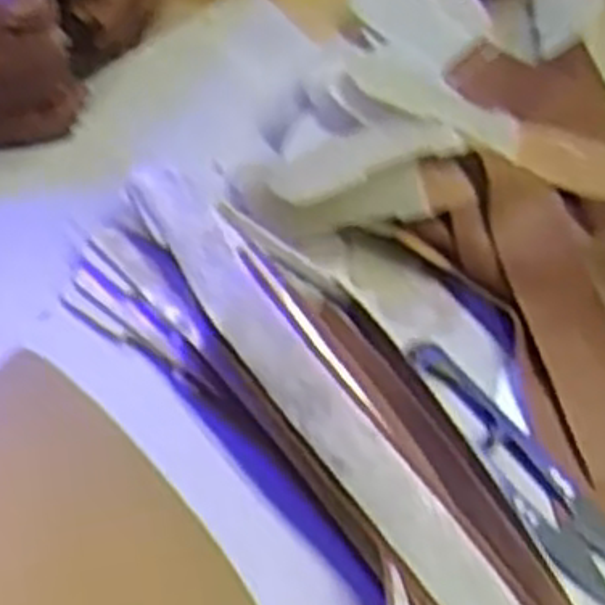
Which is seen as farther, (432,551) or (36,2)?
(36,2)

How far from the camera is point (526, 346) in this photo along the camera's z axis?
36.4 centimetres

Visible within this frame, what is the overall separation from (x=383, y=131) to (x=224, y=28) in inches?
4.37

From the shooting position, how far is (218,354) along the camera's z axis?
0.35 m

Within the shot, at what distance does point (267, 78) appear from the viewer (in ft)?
1.36

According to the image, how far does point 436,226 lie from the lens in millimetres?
369

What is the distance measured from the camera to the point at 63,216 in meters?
0.39

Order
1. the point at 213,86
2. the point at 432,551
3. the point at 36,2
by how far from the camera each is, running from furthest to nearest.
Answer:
the point at 213,86 → the point at 36,2 → the point at 432,551

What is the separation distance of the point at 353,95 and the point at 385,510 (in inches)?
5.69

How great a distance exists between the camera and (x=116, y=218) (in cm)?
38.1

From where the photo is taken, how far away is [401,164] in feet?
1.17

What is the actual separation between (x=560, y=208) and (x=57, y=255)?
0.18 metres

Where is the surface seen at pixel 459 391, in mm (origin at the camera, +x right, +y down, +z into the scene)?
(52, 30, 360)

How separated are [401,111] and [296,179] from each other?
0.136ft

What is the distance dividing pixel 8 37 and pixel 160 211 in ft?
0.26

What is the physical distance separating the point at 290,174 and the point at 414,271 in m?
0.06

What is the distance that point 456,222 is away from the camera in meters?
0.37

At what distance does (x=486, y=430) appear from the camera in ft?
1.16

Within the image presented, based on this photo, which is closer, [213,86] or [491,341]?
[491,341]

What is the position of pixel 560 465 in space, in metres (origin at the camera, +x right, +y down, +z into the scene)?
(0.082, 0.053, 0.350)

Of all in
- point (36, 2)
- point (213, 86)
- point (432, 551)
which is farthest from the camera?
point (213, 86)

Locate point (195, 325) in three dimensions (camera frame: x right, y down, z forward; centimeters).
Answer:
(-3.6, 0.8, 35.2)

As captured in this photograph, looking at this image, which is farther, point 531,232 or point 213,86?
point 213,86
